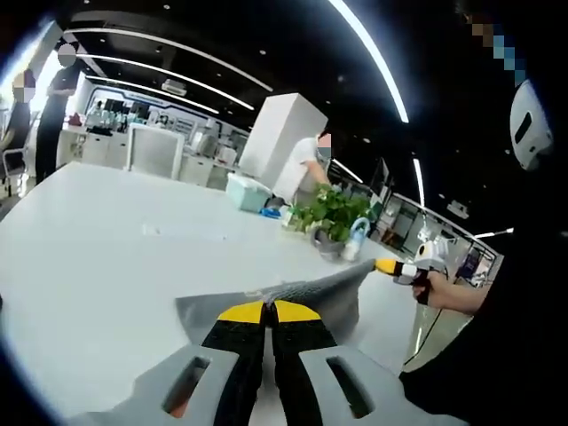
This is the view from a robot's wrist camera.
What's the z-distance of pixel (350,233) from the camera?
Approximately 78.3 cm.

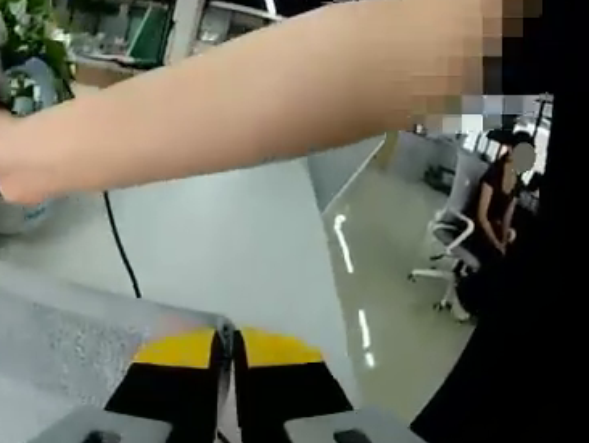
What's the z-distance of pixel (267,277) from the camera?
Approximately 43.8 cm.

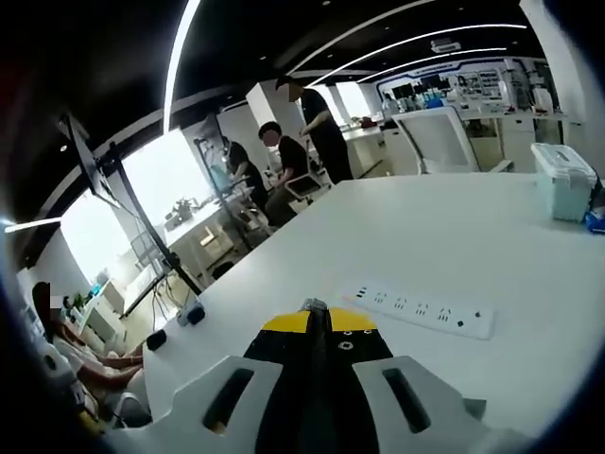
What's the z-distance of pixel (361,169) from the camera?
Approximately 339.6 cm.

